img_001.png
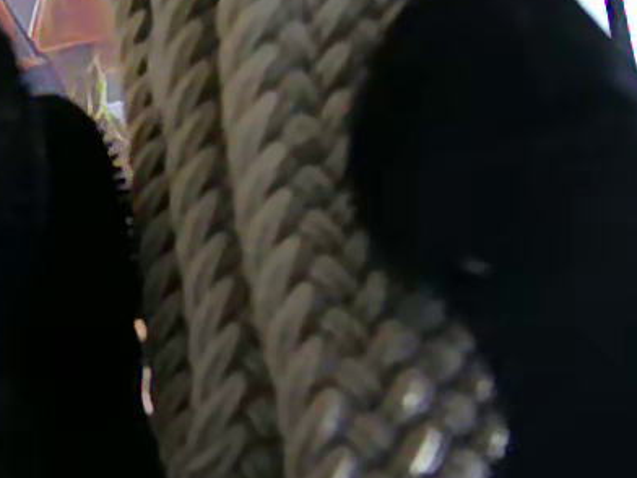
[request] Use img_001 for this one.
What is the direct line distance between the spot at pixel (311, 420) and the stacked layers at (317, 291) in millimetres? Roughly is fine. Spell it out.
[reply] twelve millimetres
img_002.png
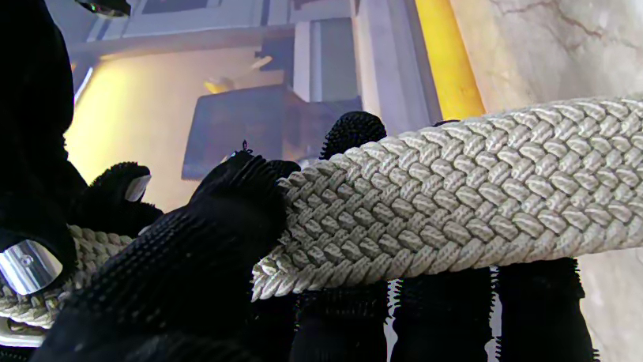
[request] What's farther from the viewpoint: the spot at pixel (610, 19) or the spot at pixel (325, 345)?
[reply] the spot at pixel (610, 19)
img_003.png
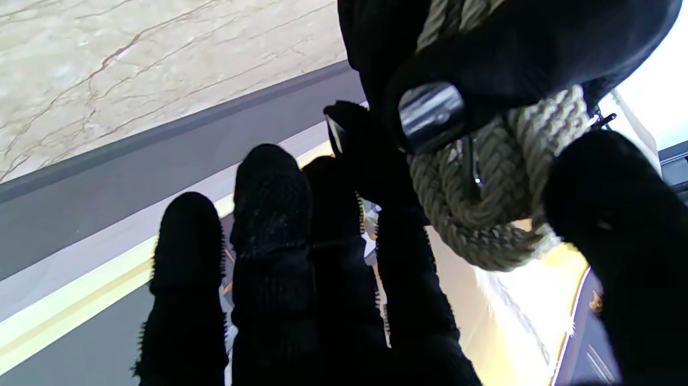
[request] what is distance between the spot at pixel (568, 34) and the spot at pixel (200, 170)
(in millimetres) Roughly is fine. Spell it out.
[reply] four hundred thirty millimetres
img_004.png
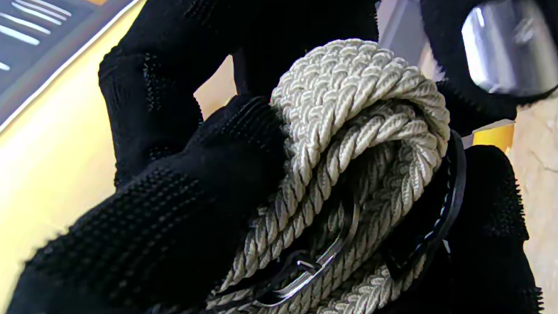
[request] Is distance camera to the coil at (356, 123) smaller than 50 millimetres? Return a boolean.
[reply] false
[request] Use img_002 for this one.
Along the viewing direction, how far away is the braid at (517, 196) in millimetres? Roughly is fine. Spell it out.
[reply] one hundred millimetres
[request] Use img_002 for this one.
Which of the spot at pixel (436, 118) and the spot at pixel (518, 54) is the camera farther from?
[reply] the spot at pixel (436, 118)
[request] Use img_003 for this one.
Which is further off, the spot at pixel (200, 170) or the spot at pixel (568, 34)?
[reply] the spot at pixel (200, 170)
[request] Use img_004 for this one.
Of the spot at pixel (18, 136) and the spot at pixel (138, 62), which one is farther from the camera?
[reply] the spot at pixel (18, 136)
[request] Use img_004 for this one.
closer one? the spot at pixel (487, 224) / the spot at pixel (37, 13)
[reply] the spot at pixel (487, 224)
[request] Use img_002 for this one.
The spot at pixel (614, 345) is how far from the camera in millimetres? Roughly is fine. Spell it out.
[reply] three hundred nineteen millimetres
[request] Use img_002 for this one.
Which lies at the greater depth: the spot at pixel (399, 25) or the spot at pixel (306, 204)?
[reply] the spot at pixel (399, 25)
